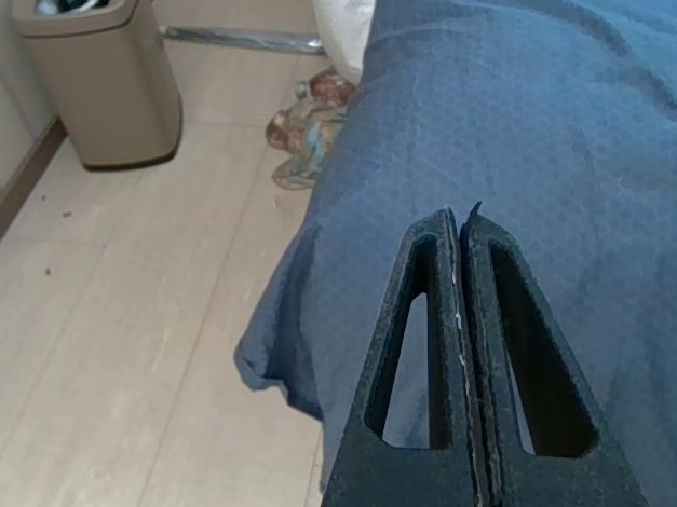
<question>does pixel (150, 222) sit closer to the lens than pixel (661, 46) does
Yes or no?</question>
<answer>No.</answer>
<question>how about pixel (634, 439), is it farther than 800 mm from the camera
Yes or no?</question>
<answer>No.</answer>
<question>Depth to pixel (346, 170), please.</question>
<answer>403 mm.</answer>
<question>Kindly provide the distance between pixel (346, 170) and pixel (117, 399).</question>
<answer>755 mm.</answer>
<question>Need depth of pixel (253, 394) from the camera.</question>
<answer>1015 mm.</answer>
